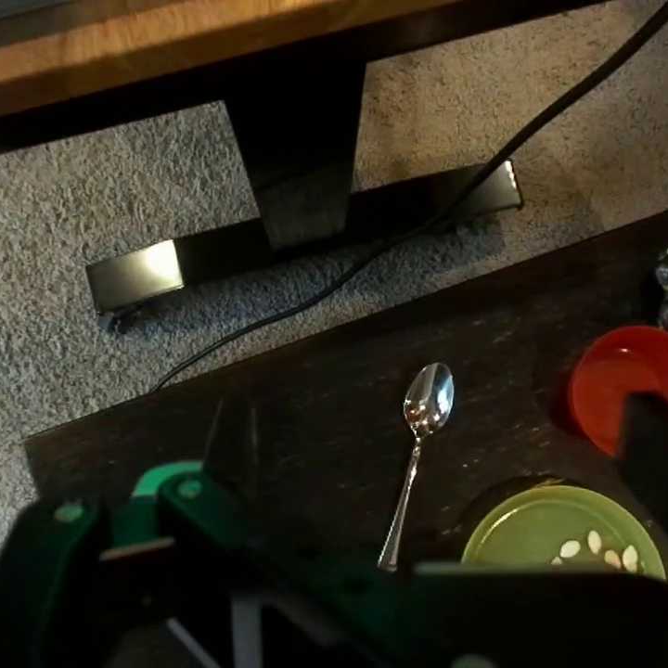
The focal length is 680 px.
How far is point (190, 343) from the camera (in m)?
1.083
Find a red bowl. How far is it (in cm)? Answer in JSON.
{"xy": [638, 360], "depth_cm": 61.6}
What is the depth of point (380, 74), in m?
1.102
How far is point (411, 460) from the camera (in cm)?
62.9
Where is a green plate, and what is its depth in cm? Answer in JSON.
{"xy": [544, 518], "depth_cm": 62.1}
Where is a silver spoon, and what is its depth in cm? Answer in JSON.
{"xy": [429, 400], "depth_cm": 62.8}
